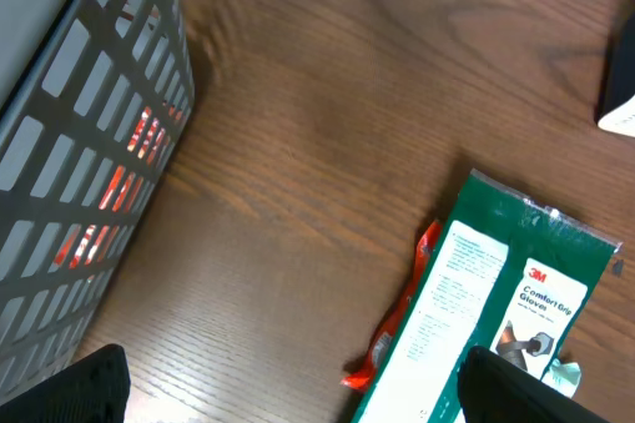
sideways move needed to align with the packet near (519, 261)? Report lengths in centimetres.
18.7 cm right.
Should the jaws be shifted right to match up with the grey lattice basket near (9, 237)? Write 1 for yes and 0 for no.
0
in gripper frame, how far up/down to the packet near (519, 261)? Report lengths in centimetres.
10.0 cm down.
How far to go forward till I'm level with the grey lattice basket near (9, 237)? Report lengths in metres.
Around 0.064 m.
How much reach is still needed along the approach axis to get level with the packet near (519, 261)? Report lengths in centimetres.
Around 21.2 cm.
